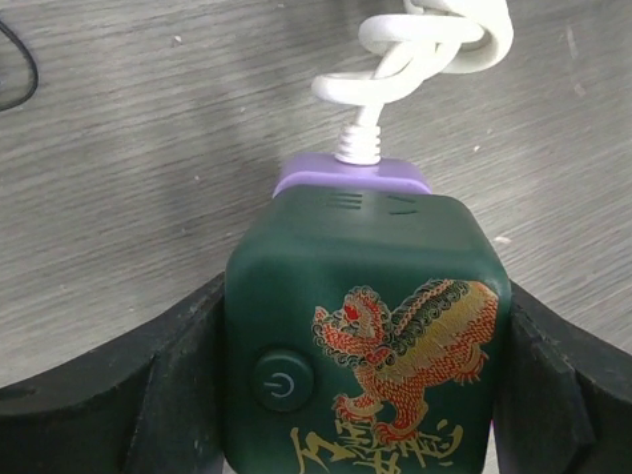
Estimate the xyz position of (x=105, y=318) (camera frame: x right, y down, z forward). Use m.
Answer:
(-0.078, 0.031, 0.225)

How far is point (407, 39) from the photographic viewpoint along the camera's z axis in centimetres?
16.8

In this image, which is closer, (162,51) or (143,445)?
(143,445)

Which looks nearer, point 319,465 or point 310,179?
point 319,465

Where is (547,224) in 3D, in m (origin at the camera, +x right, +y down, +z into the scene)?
(0.127, -0.007, 0.304)

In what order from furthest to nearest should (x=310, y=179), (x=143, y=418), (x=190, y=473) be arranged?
(x=310, y=179) → (x=190, y=473) → (x=143, y=418)

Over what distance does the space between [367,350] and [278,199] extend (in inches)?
1.75

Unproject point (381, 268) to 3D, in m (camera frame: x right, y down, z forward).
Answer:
(0.013, 0.006, 0.108)

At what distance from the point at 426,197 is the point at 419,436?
0.196ft

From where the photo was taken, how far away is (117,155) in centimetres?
21.9

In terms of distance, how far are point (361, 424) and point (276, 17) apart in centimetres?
17.5

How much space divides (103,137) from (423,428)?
0.524 ft

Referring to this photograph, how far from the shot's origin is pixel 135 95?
0.218 m

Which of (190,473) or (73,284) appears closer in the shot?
(190,473)

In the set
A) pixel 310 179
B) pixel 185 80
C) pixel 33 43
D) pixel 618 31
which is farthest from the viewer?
pixel 618 31

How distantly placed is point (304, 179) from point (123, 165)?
0.088 metres

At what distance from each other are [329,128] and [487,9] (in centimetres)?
9.3

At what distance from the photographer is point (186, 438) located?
10.6 centimetres

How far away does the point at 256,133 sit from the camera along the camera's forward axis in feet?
0.778

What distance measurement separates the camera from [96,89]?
213mm

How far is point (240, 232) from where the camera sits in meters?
0.240

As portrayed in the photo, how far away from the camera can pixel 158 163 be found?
225mm

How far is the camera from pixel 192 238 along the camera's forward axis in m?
0.233
